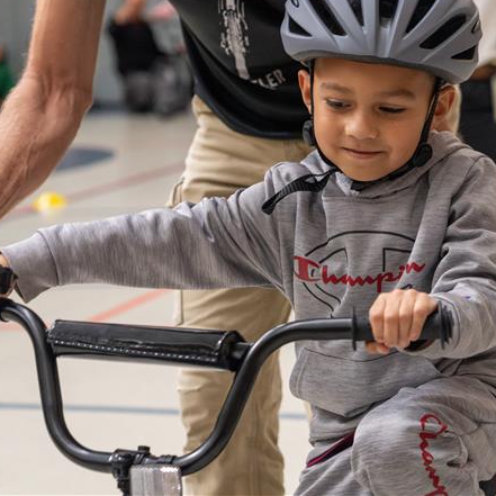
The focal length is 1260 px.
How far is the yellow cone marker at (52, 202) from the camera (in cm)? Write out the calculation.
Edges: (34, 208), (64, 196)
True size across the view ≈ 22.6 cm
Apparent size = √((64 − 34)² + (208 − 196)²) = 32 px
Distance from the camera = focal length × true size ÷ apparent size = 1260 × 22.6 ÷ 32 = 889.9 cm
